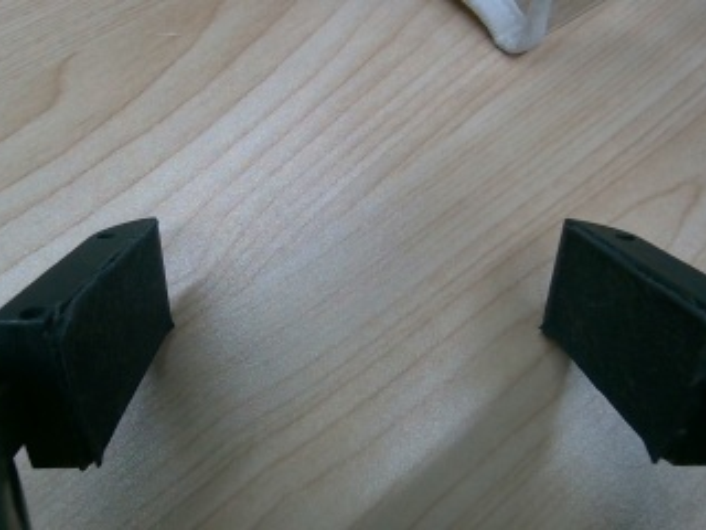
<question>Between the surface at <634, 25> and the surface at <239, 354>, what's the distance? Give it in inches. Just the number.</question>
<answer>5.9</answer>
<question>How far does the surface at <268, 378> lie from the point of view of this shot? Give it in inches. Just the number.</question>
<answer>4.0</answer>
<question>the depth at the surface at <634, 25>? Give it in inches. Just the number.</question>
<answer>5.8</answer>
<question>Looking at this photo, would you say the surface at <482, 330> is nearer to the camera than the surface at <151, 259>? Reply YES or NO.</question>
<answer>NO</answer>
<question>How far back from the lens is the surface at <557, 387>? Give it in inches. Just the number.</question>
<answer>4.1</answer>
<question>How far away does the surface at <239, 354> sit from the point where this was shot? Give it in inches. Just the number.</question>
<answer>4.1</answer>
<question>The surface at <682, 111> — depth? Give it in inches. Just the number.</question>
<answer>5.4</answer>
<question>Give me the direct distance from the surface at <151, 259> to the surface at <682, 111>. Give it in inches. Just the number.</question>
<answer>5.7</answer>
